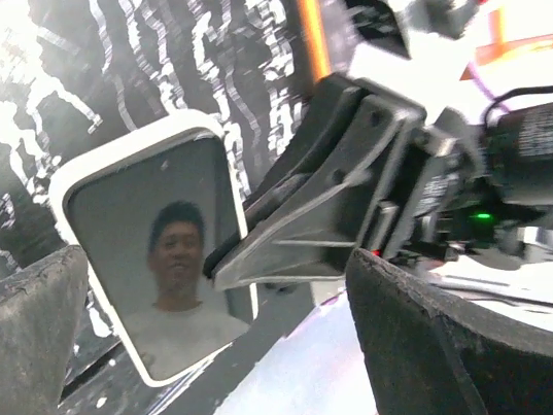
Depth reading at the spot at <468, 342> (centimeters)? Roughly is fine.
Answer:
I'd say 8 cm.
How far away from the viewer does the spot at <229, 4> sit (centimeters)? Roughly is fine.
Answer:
Looks like 41 cm.
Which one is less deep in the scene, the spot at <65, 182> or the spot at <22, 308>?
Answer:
It's the spot at <22, 308>.
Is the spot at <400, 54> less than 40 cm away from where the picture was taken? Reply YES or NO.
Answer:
YES
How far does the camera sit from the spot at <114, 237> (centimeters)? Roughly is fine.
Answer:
Close to 18 cm.
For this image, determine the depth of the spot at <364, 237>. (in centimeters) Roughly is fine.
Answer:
Depth: 24 cm.
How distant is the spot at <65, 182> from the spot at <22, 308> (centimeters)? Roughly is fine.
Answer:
They're about 7 cm apart.
